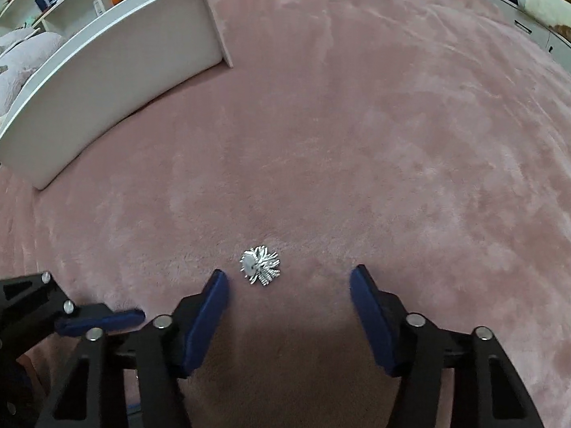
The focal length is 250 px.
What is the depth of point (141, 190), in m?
0.15
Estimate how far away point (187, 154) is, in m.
0.16
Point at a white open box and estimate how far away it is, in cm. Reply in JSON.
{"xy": [128, 56], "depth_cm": 15.6}
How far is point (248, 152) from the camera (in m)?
0.15
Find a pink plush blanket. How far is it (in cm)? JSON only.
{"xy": [411, 141], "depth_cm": 14.1}
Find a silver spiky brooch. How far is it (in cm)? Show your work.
Pixel: (261, 265)
Edge pixels: (241, 265), (279, 265)
Size in pixels = 279 - 241 = 38 px
Actual size ~ 1.9 cm
Depth = focal length * actual size / size in pixels = 250 * 1.9 / 38 = 12.5 cm
